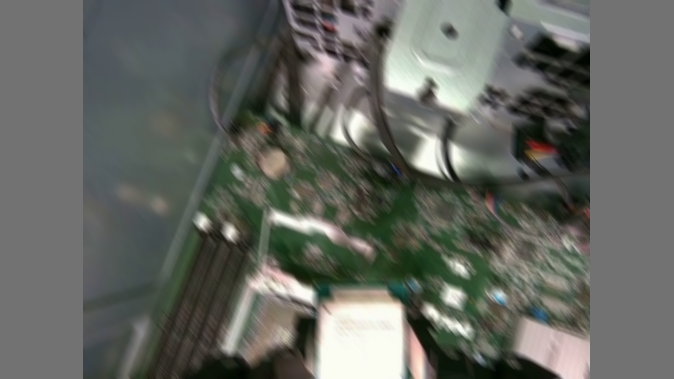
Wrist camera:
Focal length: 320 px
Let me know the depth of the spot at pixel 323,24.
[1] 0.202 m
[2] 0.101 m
[1]
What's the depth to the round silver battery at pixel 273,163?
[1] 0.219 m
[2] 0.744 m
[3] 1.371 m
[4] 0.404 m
[1]
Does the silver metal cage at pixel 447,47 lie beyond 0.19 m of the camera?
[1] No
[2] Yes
[1]
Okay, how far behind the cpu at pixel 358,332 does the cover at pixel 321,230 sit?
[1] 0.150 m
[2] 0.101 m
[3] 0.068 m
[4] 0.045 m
[3]
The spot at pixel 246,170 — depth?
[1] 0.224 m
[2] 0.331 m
[1]
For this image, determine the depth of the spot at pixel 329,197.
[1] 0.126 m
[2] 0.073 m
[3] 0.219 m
[3]
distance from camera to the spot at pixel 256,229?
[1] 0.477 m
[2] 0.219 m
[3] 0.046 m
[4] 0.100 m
[2]
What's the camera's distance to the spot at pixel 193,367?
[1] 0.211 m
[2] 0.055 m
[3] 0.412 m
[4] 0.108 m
[1]
